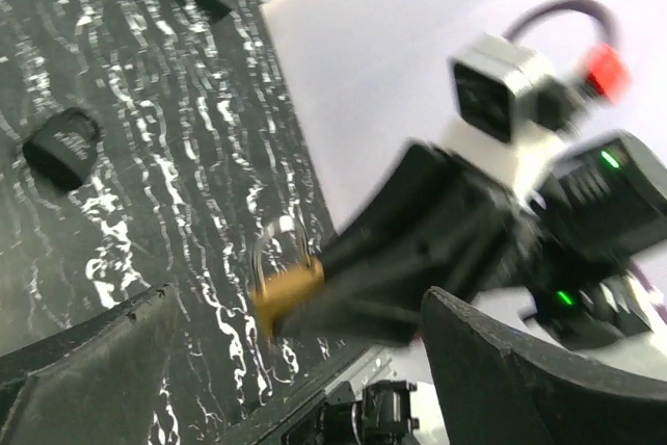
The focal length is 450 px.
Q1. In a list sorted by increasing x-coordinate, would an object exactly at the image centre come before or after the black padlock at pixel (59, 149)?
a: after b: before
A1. a

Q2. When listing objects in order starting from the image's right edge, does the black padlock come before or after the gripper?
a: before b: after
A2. b

